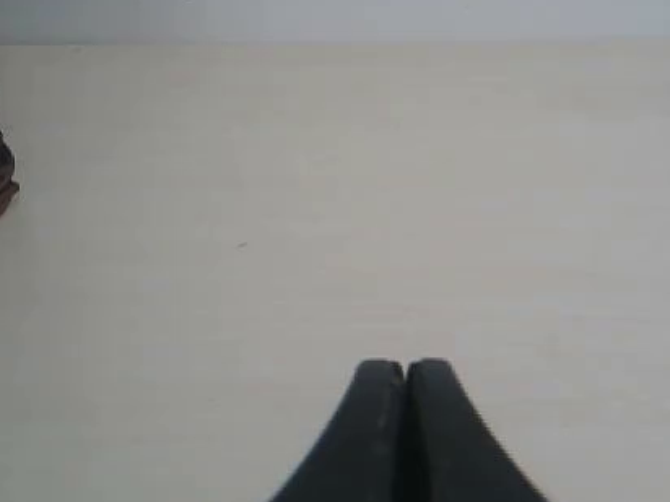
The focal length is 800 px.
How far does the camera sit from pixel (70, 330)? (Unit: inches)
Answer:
15.8in.
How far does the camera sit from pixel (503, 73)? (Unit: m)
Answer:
0.637m.
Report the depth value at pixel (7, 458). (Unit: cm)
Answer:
34.1cm.
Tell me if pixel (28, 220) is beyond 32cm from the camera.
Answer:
Yes.
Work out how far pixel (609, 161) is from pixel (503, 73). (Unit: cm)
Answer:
14.6cm.
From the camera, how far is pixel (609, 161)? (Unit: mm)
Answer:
528mm.
